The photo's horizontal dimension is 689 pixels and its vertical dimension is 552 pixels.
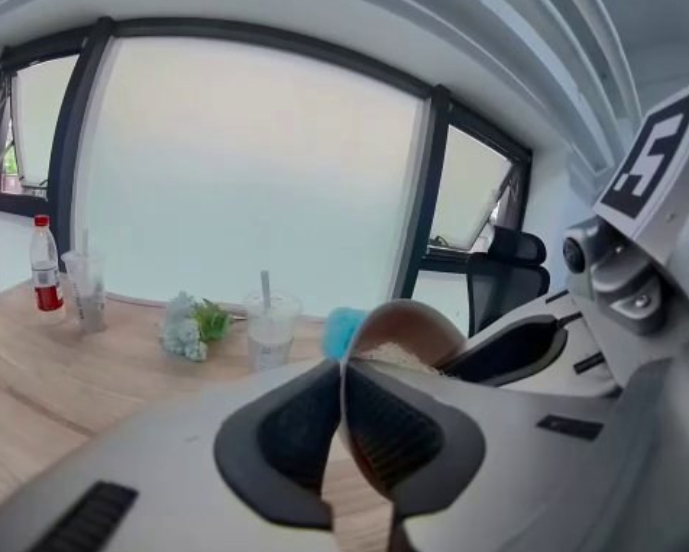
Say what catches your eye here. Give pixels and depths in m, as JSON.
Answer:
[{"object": "bowl", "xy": [408, 328], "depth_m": 0.151}]

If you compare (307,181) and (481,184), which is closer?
(307,181)

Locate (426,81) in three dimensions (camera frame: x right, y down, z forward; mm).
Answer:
(406, -911, 759)

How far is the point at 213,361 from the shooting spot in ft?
1.17

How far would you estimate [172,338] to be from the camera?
1.062 feet

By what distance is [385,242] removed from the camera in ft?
3.39

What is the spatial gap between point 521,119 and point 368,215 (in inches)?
40.90

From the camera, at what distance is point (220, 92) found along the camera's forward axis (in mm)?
581

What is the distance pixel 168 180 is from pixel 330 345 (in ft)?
2.71

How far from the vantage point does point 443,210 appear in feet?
4.13

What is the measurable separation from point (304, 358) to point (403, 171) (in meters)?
0.91

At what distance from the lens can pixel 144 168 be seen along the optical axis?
0.58 metres

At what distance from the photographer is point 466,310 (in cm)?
133.1

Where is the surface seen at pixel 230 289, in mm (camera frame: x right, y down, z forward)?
(-477, 64, 857)

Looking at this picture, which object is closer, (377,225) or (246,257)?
(246,257)

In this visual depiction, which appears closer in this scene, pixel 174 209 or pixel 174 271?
pixel 174 209

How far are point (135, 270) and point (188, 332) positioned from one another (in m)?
0.71

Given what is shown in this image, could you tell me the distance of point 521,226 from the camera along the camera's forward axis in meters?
1.24
